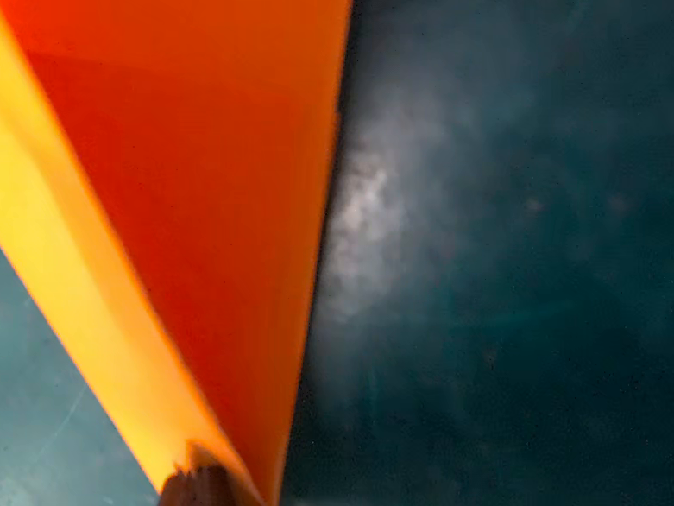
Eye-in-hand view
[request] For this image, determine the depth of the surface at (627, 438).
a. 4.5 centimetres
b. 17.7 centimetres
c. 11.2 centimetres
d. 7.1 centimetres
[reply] d
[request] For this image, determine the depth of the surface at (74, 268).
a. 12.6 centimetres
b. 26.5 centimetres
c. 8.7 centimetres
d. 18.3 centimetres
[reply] c
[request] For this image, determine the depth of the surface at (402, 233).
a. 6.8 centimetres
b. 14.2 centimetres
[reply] a
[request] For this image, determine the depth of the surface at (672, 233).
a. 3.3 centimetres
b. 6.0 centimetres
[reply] b
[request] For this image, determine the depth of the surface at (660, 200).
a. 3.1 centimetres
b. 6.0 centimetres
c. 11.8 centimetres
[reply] b
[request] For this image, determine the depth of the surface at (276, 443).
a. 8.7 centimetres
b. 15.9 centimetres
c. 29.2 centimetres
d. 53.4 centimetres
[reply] a
